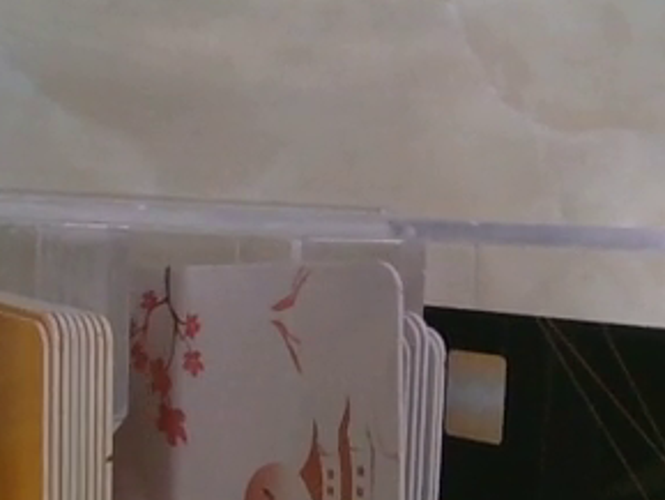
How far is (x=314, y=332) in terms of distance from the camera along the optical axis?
103 millimetres

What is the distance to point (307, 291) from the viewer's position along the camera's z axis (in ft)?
0.34

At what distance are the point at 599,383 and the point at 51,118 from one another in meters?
0.10

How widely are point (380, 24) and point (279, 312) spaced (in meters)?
0.07

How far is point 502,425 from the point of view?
10.9 cm

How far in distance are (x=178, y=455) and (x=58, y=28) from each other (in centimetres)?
7.5

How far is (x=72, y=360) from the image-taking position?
0.331ft

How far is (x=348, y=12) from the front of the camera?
0.521 feet

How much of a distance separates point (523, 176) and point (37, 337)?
96 millimetres

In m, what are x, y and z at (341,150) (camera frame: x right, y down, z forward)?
(0.002, -0.017, 0.160)

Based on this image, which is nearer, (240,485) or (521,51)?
(240,485)

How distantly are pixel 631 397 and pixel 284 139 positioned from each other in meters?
0.08

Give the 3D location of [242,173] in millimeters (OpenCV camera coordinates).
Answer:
(-15, -13, 157)

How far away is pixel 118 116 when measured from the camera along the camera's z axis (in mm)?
153

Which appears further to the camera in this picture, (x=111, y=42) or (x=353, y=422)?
(x=111, y=42)

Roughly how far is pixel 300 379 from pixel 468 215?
0.07m

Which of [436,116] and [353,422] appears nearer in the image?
[353,422]

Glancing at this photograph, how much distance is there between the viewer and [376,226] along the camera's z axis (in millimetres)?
161

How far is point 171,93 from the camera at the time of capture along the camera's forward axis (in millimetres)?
154

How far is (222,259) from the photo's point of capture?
0.514 ft

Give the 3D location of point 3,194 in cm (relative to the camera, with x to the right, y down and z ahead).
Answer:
(-5.3, -0.9, 15.0)
